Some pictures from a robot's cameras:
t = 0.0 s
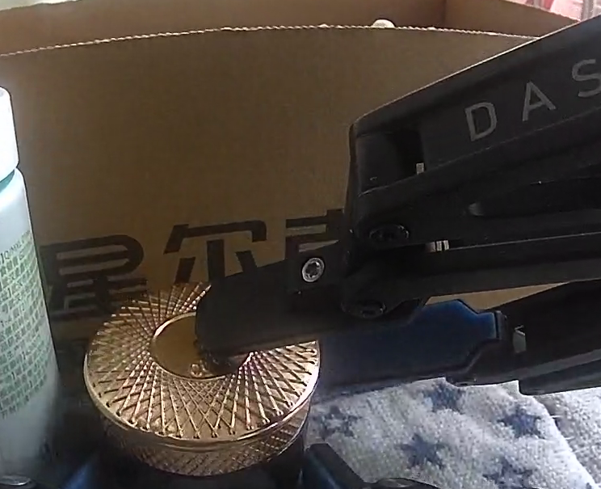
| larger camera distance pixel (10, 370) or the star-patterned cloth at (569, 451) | star-patterned cloth at (569, 451) |
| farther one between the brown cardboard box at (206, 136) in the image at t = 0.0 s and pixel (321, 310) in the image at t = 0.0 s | brown cardboard box at (206, 136) in the image at t = 0.0 s |
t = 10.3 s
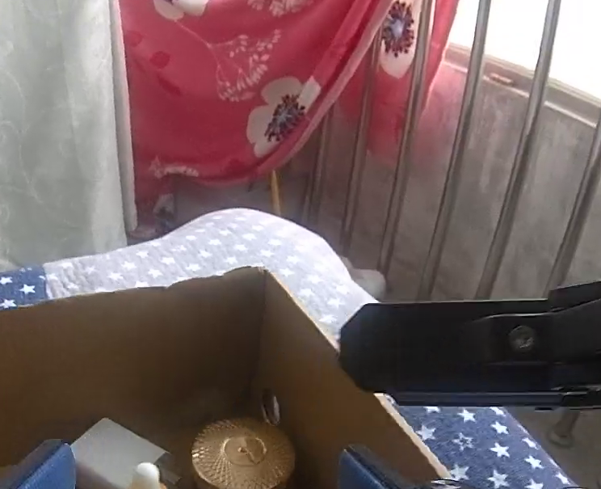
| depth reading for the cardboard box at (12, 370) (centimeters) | 27.8 |
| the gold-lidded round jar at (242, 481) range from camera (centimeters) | 27.6 |
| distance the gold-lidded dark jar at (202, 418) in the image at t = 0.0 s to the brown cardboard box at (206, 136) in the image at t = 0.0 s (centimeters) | 6.7 |
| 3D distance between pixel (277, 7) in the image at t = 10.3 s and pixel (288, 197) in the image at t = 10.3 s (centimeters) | 46.5 |
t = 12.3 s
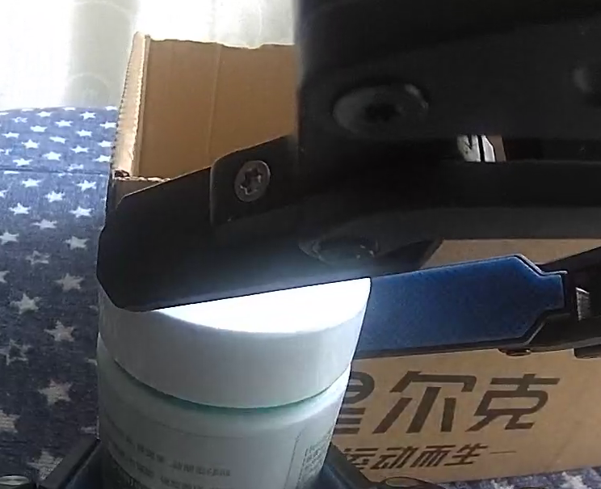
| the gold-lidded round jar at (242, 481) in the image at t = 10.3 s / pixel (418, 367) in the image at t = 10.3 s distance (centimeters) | 17.0 |
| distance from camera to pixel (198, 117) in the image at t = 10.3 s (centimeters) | 133.6 |
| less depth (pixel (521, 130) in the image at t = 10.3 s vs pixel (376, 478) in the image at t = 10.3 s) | pixel (376, 478) in the image at t = 10.3 s |
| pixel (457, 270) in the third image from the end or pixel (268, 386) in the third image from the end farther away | pixel (268, 386) in the third image from the end |
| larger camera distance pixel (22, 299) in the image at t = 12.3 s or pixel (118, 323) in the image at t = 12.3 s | pixel (22, 299) in the image at t = 12.3 s |
